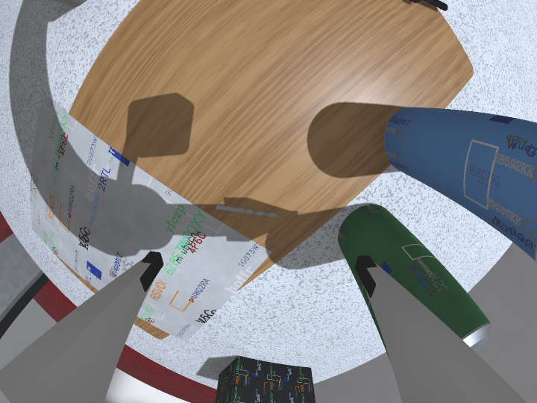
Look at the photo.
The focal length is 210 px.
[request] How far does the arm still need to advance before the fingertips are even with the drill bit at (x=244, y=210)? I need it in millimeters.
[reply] 63 millimetres
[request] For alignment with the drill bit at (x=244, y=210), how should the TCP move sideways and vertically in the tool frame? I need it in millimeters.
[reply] Left by 13 millimetres, up by 3 millimetres
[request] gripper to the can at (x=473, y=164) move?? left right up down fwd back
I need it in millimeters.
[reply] Right by 92 millimetres, up by 59 millimetres, back by 25 millimetres
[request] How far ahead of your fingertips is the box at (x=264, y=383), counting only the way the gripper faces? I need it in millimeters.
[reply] 40 millimetres
